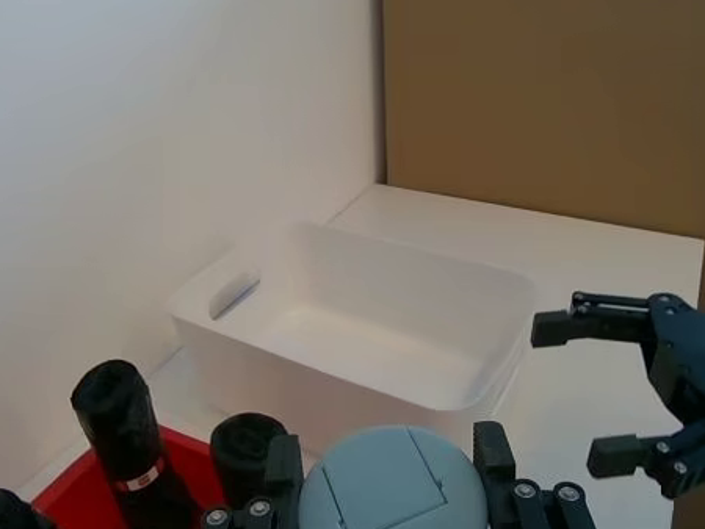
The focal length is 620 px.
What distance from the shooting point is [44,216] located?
49.9 cm

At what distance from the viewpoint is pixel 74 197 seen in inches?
20.52

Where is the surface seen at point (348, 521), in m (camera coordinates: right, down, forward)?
(-0.001, 0.069, 0.167)

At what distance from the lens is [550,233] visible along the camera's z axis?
85.6cm

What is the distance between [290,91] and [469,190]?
33.4cm

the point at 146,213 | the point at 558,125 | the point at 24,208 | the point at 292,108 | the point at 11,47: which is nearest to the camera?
the point at 11,47

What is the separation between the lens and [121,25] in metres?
0.526

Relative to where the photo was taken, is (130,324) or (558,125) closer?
(130,324)

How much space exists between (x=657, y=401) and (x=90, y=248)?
1.765 ft

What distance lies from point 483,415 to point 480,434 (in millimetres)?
289

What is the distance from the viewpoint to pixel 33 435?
53.8 centimetres

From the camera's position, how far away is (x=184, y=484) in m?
0.465

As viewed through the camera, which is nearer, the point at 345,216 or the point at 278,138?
the point at 278,138

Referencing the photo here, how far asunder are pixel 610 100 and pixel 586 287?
10.01 inches

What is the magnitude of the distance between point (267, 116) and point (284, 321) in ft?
0.805

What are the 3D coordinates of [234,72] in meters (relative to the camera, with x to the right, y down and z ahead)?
(-0.128, -0.208, 0.665)

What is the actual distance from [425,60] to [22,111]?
1.936 feet

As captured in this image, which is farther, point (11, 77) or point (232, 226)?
point (232, 226)

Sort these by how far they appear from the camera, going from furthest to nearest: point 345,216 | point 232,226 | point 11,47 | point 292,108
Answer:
point 345,216 > point 292,108 > point 232,226 > point 11,47

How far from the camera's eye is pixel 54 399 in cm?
54.8

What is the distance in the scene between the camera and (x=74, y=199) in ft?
1.711

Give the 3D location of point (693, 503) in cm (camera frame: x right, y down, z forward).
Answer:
(57.6, 40.4, 103.3)

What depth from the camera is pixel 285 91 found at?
29.83 inches
